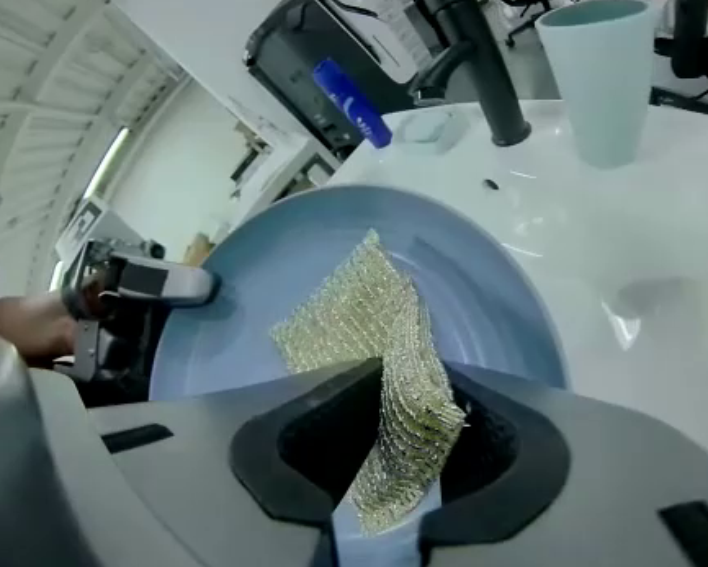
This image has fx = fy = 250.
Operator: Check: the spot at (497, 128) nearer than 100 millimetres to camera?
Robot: no
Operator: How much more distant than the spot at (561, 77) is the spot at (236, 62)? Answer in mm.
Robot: Looks like 1071 millimetres.
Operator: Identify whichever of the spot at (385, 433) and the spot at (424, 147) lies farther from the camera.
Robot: The spot at (424, 147) lies farther out.
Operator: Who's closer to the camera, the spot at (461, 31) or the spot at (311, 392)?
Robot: I'd say the spot at (311, 392).
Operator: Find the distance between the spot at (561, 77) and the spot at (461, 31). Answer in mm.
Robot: Roughly 96 millimetres in a straight line.
